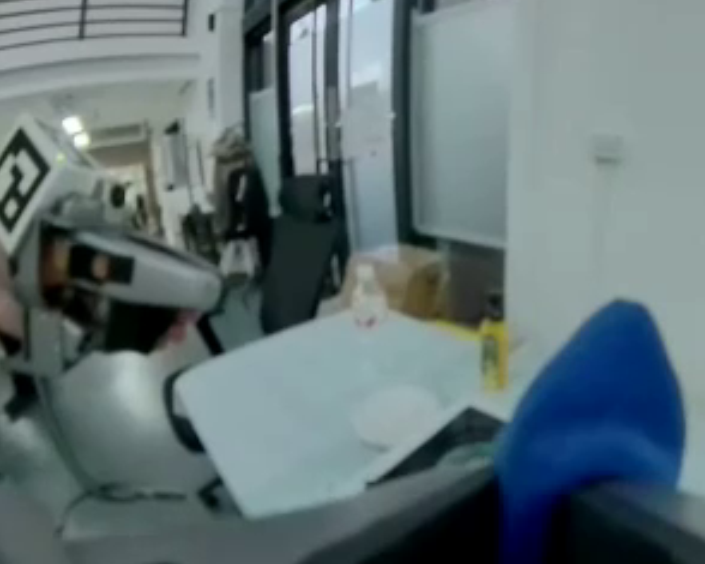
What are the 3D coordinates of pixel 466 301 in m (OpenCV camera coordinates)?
(0.679, 0.118, 2.152)

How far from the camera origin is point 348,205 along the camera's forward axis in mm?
2819

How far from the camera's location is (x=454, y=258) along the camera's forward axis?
214.1cm

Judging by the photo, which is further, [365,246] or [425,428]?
[365,246]

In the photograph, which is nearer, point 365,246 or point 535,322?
point 535,322

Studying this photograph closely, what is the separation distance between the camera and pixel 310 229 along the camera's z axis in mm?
1320

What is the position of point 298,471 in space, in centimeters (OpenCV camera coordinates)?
(-9.9, 28.6, 56.0)

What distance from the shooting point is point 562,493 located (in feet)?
0.252

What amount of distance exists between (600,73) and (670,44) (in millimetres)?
236

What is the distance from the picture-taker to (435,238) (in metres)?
2.169

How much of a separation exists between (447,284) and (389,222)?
31.61 inches

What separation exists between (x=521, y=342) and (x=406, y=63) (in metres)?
1.680

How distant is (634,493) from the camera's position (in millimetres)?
63

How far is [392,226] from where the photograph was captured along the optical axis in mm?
2436

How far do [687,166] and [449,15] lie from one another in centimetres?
152.6

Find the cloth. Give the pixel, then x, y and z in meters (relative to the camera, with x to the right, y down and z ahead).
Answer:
[579, 406], at (0.059, 0.036, 0.082)

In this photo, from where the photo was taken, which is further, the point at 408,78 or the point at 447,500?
the point at 408,78

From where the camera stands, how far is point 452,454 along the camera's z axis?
0.417 m
